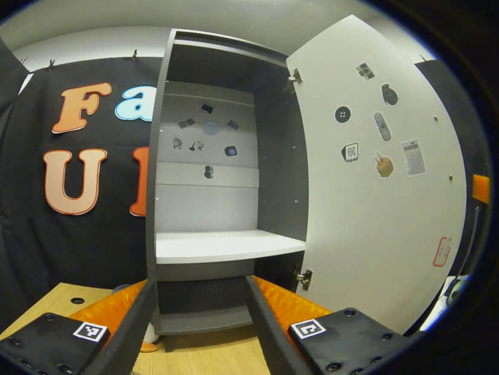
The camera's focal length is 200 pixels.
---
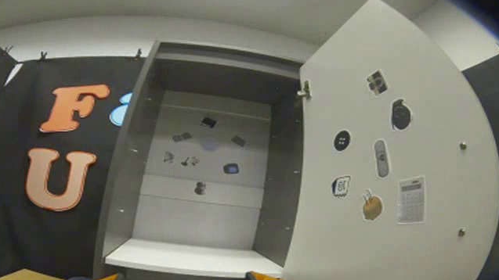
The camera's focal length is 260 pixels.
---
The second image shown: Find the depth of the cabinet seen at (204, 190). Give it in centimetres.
The camera is 74.7 cm from the cabinet seen at (204, 190).
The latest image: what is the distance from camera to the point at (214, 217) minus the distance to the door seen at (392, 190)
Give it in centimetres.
The point at (214, 217) is 46.9 cm farther back.
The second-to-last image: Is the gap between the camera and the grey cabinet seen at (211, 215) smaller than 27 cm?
no
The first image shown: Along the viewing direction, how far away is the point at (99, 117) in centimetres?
That's 59.8 cm.
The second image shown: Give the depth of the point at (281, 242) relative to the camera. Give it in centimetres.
54.8 cm.
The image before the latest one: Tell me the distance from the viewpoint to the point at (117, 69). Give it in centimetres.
Approximately 66.0 cm.
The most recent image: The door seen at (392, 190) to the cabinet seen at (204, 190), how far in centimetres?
Roughly 58.9 cm in a straight line.
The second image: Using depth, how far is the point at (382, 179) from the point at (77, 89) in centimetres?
roughly 113.9 cm
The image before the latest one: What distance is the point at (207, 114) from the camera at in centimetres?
I'd estimate 62.6 cm.
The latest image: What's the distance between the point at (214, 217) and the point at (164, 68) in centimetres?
That's roughly 51.8 cm.
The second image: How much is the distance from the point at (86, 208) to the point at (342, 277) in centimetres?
I get 89.1 cm.
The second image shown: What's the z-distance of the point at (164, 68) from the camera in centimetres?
It's 61.9 cm away.
